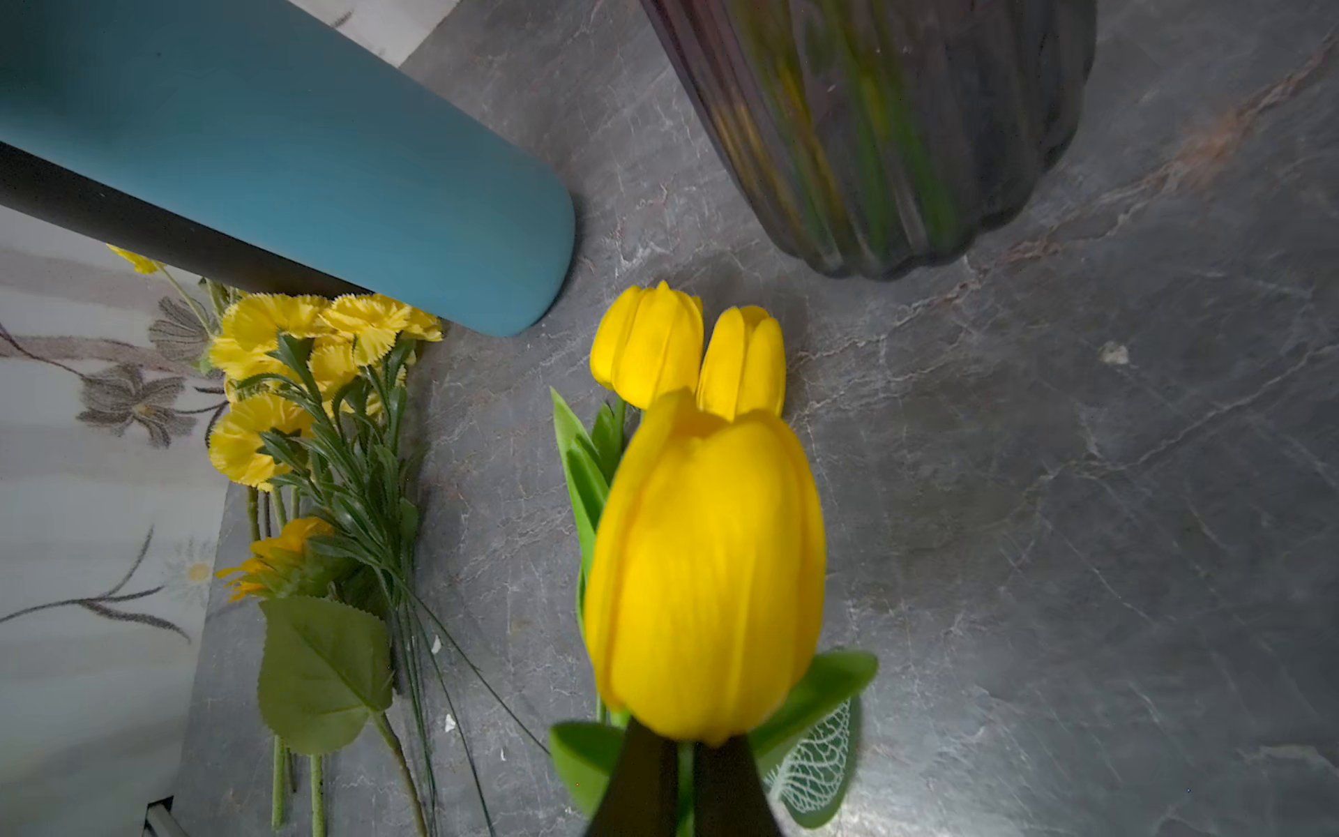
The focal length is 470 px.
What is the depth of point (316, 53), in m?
0.17
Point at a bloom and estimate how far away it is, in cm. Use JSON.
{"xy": [741, 385], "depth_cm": 16.5}
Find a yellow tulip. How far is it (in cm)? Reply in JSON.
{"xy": [648, 338], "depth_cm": 18.0}
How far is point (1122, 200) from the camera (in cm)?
14.0
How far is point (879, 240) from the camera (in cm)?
14.1
